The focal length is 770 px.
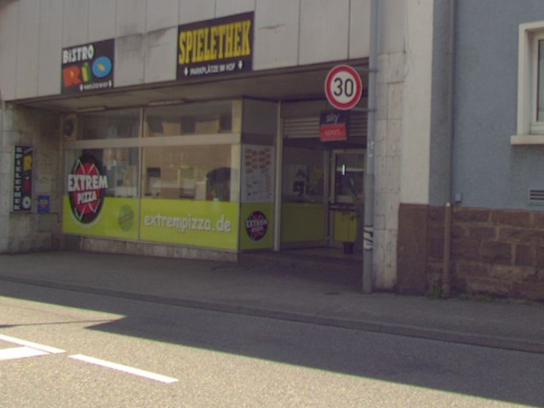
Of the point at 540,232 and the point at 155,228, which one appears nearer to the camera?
the point at 540,232

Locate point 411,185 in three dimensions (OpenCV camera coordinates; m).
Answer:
(1.92, -0.25, 10.38)

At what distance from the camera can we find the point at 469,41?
9.78m

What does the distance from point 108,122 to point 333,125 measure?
9068 mm

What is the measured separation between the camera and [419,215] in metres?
10.2

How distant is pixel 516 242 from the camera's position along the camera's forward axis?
366 inches

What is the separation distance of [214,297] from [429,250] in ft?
10.5

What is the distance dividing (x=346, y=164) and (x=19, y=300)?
947 cm

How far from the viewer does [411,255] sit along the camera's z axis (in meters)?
10.3

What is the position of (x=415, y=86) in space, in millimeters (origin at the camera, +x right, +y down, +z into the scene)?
(1978, -1568, 10355)

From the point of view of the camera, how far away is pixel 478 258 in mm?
9659

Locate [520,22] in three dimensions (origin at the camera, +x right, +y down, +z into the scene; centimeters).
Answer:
(311, -219, 929)

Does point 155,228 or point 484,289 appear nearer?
point 484,289

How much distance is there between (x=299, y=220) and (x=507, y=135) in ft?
24.2

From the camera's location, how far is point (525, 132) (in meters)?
9.23

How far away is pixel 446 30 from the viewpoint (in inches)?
395

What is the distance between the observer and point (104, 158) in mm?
20855

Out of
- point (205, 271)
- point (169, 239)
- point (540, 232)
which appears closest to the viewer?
point (540, 232)

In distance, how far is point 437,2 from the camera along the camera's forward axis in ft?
33.2

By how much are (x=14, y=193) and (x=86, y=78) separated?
4.22 m

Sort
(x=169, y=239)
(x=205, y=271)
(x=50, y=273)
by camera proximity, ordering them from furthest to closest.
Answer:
(x=169, y=239), (x=50, y=273), (x=205, y=271)

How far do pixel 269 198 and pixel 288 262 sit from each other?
74.3 inches

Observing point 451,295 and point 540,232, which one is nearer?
point 540,232
